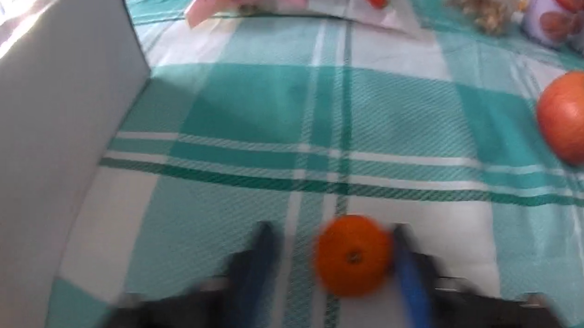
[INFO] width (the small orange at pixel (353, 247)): 3.0cm
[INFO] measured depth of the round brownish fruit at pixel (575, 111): 13.3cm
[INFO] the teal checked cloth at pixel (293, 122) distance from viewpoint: 16.4cm
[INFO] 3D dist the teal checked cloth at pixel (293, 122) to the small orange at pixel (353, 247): 8.6cm
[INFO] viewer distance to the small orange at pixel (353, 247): 10.3cm
